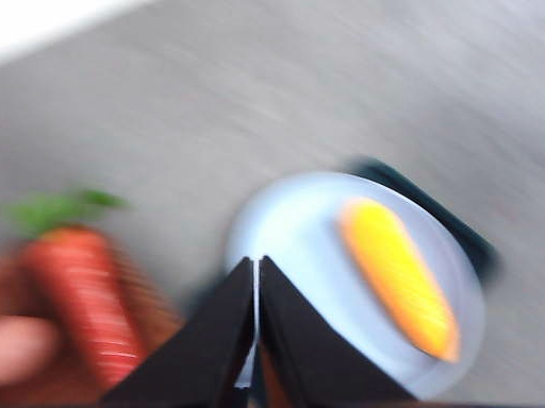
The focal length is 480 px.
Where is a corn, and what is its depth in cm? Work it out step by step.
Pixel: (382, 249)
Edge pixels: (354, 201), (448, 360)
Apparent span = √((448 - 354)² + (360 - 201)²) = 185 px
True span ≈ 16.4 cm
Depth = focal length × true span / apparent span = 480 × 16.4 / 185 = 42.6 cm
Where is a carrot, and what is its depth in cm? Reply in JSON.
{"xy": [70, 261], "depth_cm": 36.4}
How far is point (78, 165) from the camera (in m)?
0.515
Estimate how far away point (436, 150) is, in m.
0.557
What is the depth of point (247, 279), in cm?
10.5
